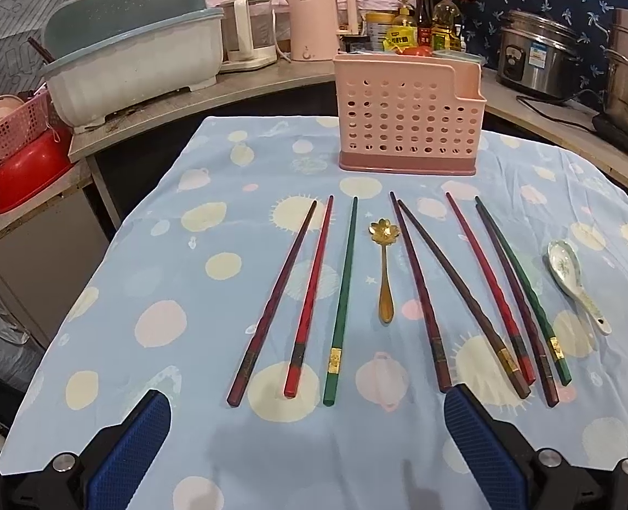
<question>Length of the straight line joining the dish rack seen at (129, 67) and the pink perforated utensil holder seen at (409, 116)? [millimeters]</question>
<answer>Roughly 541 millimeters in a straight line.</answer>
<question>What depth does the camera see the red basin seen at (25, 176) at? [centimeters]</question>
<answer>52.8 centimeters, roughly.</answer>
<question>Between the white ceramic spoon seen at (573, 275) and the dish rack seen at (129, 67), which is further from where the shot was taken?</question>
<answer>The more distant is the dish rack.</answer>
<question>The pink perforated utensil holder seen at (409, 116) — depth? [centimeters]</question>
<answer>I'd say 36.8 centimeters.</answer>
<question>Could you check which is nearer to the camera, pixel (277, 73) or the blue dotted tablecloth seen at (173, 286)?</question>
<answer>The blue dotted tablecloth seen at (173, 286) is closer.</answer>
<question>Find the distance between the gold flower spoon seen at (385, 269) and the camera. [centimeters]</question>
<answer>It's roughly 28.3 centimeters from the lens.</answer>
